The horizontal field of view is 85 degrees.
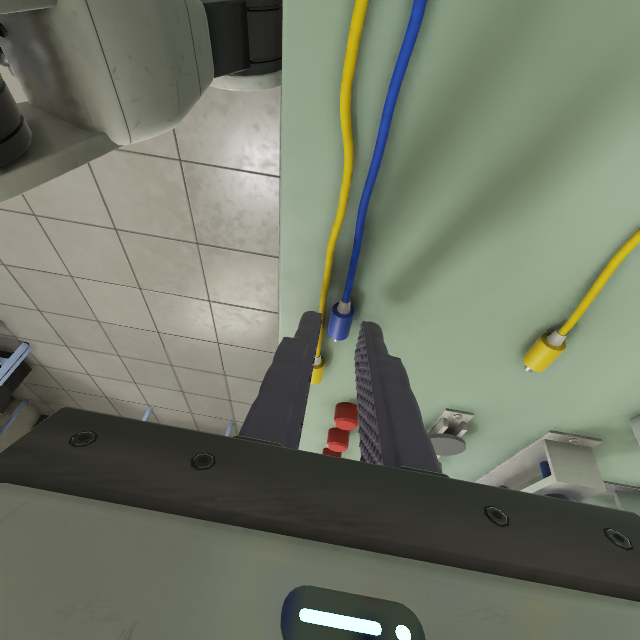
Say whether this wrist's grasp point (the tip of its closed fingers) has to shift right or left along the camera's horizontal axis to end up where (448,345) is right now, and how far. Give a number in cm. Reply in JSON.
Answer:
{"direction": "right", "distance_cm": 7.4}

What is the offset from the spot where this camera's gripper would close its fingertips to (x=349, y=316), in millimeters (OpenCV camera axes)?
(6, -11, -1)

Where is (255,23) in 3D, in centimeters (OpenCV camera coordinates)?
(-7.1, -32.6, 38.4)

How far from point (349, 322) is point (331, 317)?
1.1cm

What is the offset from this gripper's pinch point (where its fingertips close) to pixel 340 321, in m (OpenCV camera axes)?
(0.001, -0.008, 0.000)

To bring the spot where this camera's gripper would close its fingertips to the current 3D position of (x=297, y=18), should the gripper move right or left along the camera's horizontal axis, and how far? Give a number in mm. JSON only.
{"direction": "left", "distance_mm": 19}

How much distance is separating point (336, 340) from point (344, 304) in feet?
0.115

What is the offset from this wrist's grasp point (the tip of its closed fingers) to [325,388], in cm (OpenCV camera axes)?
(-0.6, 4.9, 8.9)

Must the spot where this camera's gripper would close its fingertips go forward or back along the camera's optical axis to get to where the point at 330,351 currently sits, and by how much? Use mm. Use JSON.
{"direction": "forward", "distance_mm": 48}

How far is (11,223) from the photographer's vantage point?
4.284ft

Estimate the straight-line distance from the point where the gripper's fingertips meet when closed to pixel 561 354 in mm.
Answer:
144

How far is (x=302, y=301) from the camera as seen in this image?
22.0cm

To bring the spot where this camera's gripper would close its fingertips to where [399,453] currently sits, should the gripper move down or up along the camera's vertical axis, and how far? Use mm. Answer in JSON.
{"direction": "down", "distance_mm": 28}

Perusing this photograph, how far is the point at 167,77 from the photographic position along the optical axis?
31.8 centimetres

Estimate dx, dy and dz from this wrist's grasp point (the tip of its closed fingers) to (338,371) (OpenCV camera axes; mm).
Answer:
(3, 31, 66)

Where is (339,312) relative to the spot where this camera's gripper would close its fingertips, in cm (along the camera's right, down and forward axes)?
(0.0, -1.4, 0.0)

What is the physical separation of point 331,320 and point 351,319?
1.2cm

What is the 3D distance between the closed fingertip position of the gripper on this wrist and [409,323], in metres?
0.048

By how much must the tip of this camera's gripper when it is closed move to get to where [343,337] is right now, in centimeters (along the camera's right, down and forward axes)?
(0.4, 0.2, 1.2)

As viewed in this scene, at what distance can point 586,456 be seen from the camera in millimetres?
294
